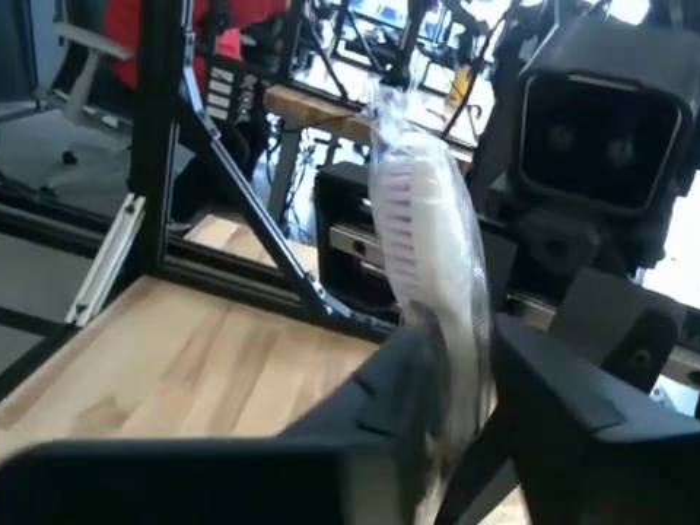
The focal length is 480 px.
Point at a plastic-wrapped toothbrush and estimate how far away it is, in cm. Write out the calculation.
Position in the image: (420, 201)
Edge pixels: (392, 288), (484, 266)
Apparent span = √((484 − 392)² + (288 − 266)²) = 95 px
Physical span ≈ 2.0 cm
Distance = focal length × physical span ÷ apparent span = 480 × 2.0 ÷ 95 = 10.1 cm
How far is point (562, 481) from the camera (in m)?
0.07
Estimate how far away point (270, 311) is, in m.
0.60
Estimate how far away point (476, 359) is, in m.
0.10
